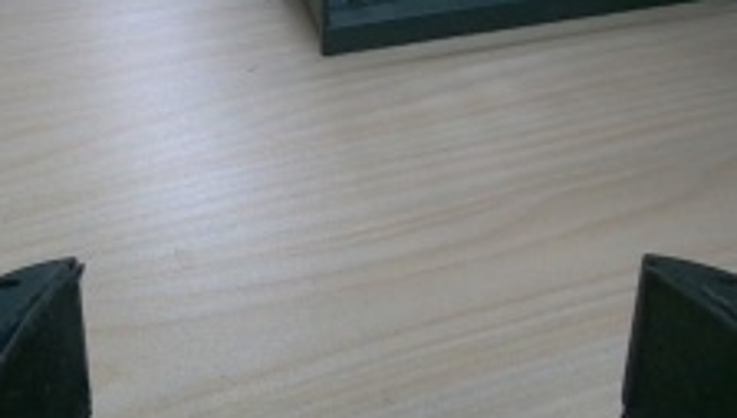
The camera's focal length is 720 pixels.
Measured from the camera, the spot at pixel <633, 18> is three hundred sixty-two millimetres away.
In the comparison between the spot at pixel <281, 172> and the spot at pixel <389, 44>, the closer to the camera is the spot at pixel <281, 172>.
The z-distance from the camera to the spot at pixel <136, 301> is one hundred ninety-eight millimetres.
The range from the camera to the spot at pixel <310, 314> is one hundred ninety-five millimetres.
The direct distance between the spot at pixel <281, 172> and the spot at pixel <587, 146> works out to one hundred ten millimetres.
